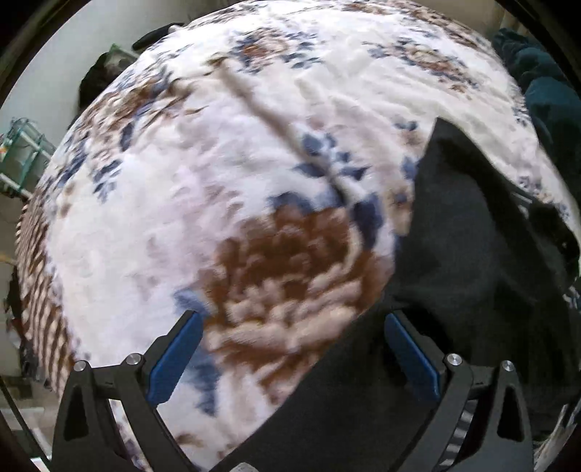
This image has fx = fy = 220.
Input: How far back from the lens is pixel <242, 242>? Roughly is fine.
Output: 17 centimeters
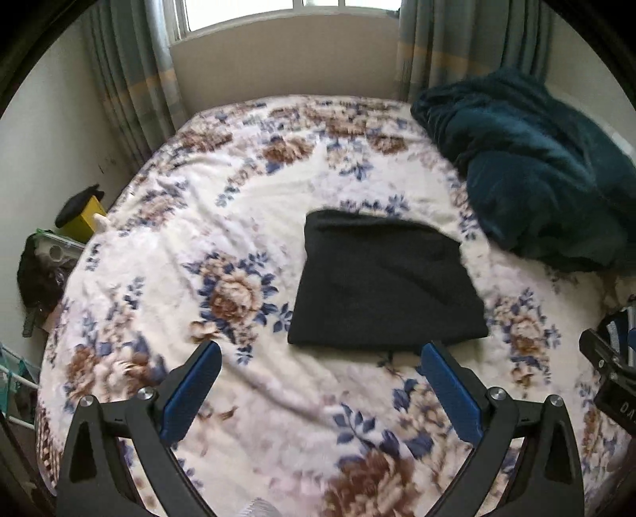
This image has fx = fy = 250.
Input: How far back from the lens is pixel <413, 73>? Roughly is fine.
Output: 79 centimeters
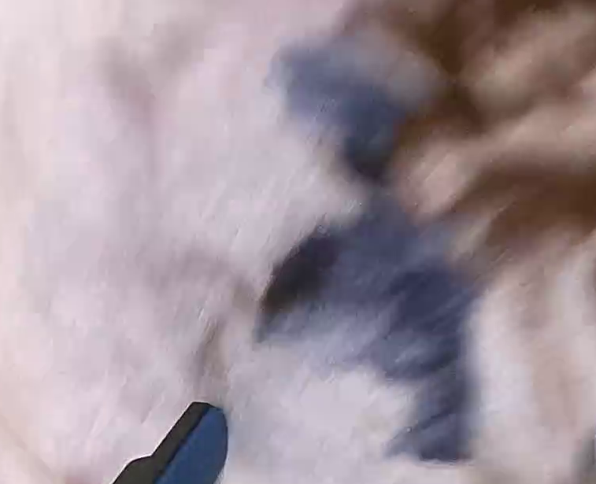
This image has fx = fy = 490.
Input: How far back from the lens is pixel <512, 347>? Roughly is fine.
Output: 11 centimeters
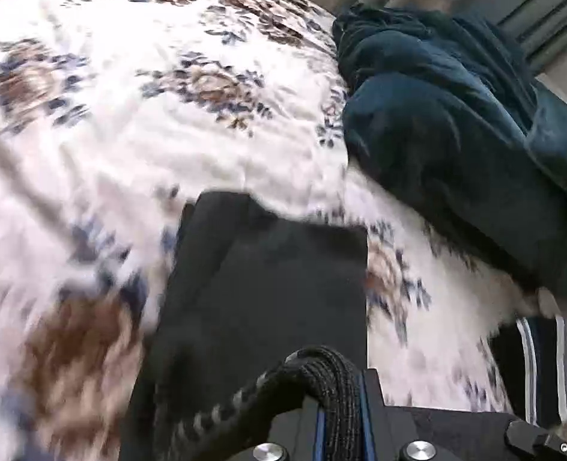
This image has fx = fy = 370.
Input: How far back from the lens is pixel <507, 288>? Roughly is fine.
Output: 72 centimeters
